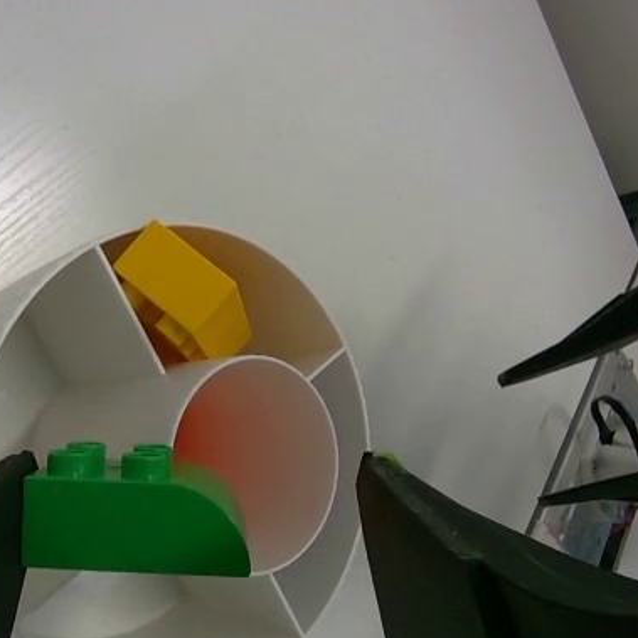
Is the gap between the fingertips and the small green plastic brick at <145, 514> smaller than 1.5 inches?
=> yes
